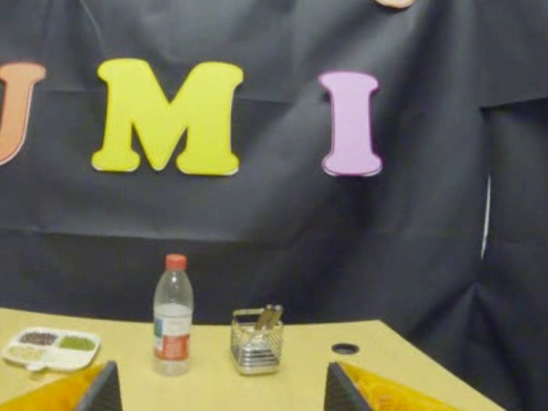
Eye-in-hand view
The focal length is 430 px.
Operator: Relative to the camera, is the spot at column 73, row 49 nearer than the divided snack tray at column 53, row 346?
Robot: no
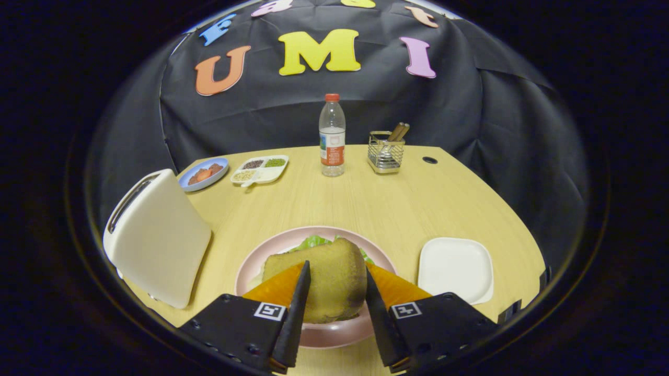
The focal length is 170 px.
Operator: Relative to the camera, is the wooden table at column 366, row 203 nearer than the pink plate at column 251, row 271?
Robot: no
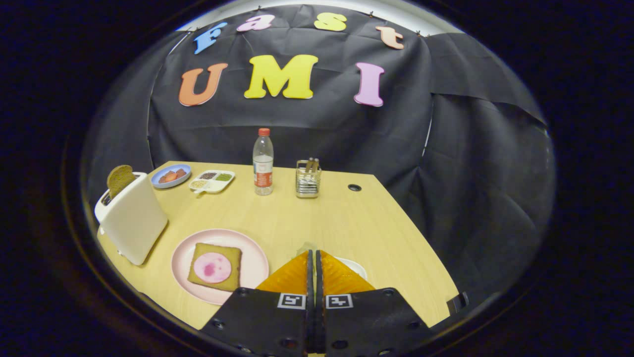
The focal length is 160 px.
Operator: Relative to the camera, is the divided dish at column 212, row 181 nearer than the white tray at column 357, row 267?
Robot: no
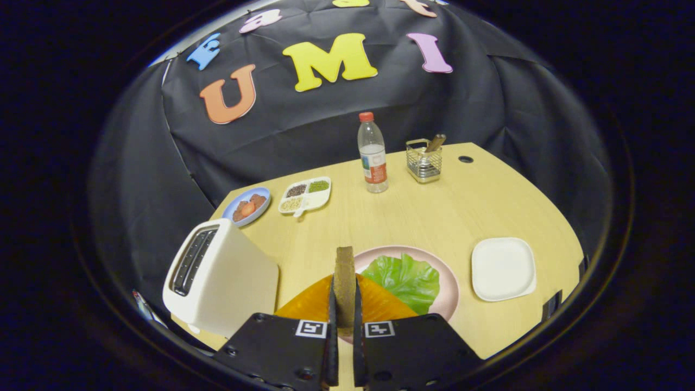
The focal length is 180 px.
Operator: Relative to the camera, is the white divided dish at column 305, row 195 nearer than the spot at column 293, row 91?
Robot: yes
